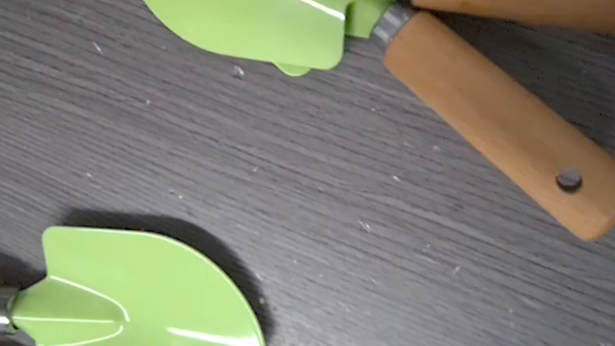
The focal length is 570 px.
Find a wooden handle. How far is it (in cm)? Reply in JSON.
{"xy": [495, 112], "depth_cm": 16.6}
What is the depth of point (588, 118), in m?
0.19
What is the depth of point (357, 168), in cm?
20.7
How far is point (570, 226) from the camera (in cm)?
16.0
